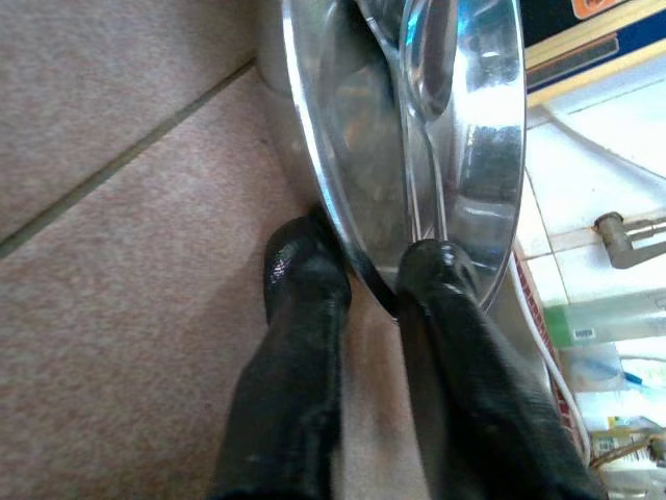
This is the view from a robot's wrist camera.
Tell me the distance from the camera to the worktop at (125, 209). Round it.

around 0.07m

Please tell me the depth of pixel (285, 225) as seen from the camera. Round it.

around 0.10m

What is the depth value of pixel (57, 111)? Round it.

around 0.07m

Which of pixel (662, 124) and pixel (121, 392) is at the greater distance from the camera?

pixel (662, 124)

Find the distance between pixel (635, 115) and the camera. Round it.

around 0.43m

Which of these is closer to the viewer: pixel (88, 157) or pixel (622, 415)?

pixel (88, 157)

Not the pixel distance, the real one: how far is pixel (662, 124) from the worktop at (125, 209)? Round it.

around 0.53m

